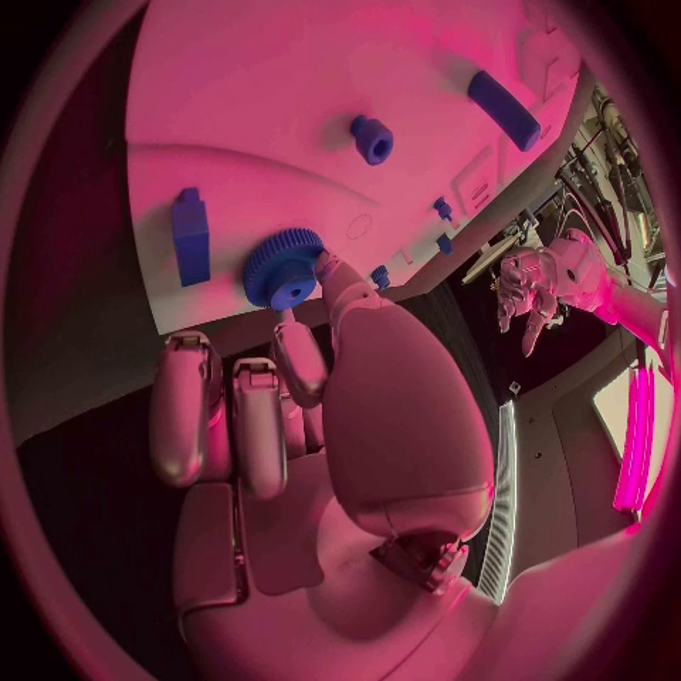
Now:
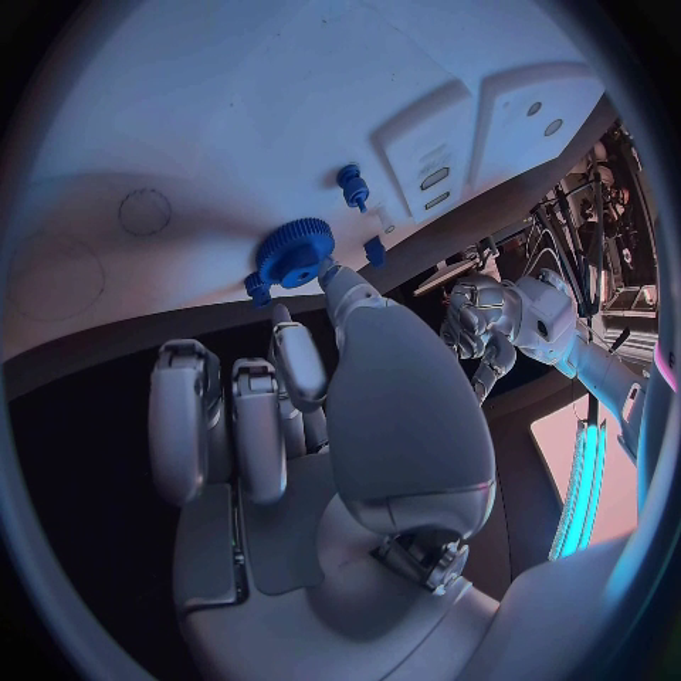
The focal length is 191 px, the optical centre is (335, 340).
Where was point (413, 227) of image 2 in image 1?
[467, 220]
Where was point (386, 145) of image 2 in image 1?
[458, 186]
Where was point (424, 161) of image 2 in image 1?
[475, 186]
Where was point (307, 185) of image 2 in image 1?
[421, 211]
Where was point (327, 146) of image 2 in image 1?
[434, 192]
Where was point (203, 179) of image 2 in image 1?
[388, 211]
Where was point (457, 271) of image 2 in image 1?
[504, 248]
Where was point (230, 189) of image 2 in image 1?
[394, 216]
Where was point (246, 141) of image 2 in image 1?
[410, 195]
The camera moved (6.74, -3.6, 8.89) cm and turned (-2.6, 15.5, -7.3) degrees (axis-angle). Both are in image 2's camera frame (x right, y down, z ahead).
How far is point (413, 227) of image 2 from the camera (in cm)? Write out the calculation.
In image 1: (467, 220)
Lens distortion: too large to triangulate
Depth ≈ 20.2 cm
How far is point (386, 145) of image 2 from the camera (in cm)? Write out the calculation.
In image 1: (458, 186)
Lens distortion: too large to triangulate
Depth ≈ 7.2 cm
